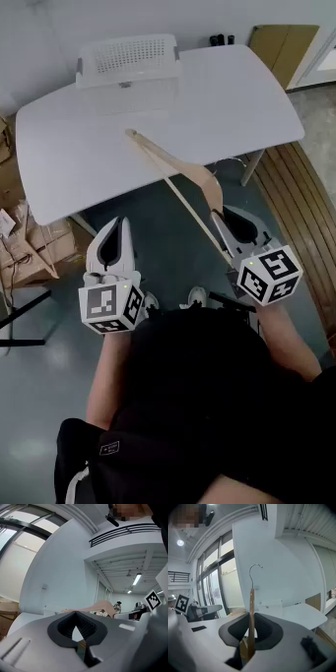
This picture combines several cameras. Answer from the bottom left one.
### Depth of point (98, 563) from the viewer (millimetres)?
roughly 1936 mm

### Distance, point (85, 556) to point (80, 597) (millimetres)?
roughly 1332 mm

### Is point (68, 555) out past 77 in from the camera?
no

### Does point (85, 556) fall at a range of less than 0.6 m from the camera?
no

